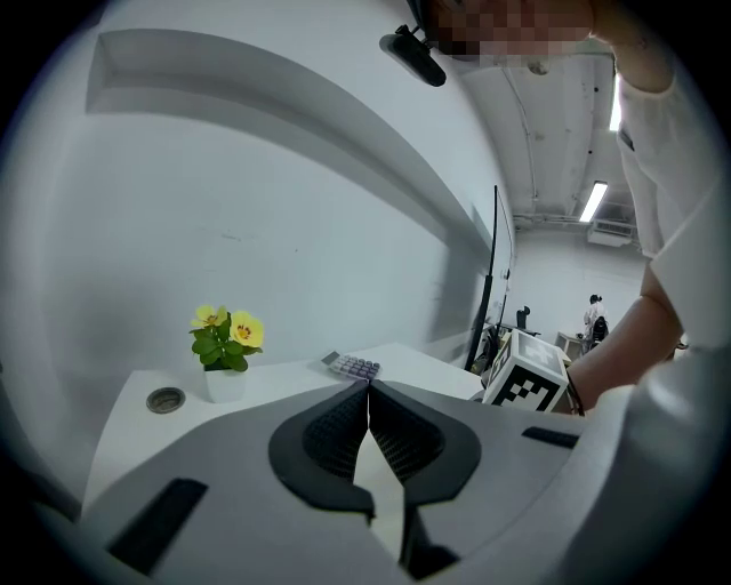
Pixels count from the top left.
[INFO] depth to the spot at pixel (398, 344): 662 millimeters
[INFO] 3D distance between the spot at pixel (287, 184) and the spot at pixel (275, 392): 502 millimeters
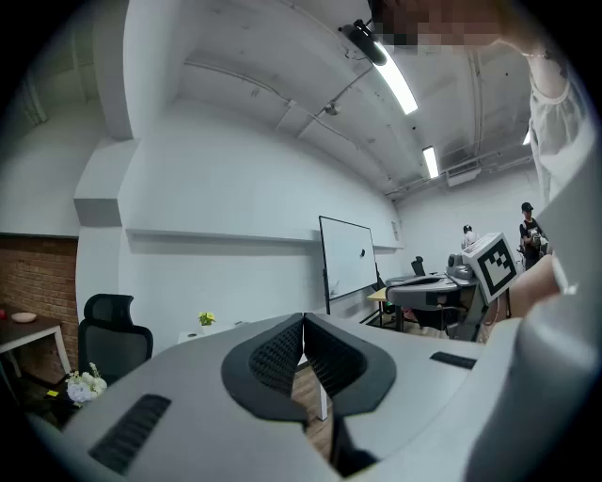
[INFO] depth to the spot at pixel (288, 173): 1624 millimeters
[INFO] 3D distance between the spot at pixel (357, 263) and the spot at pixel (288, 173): 1439 millimeters
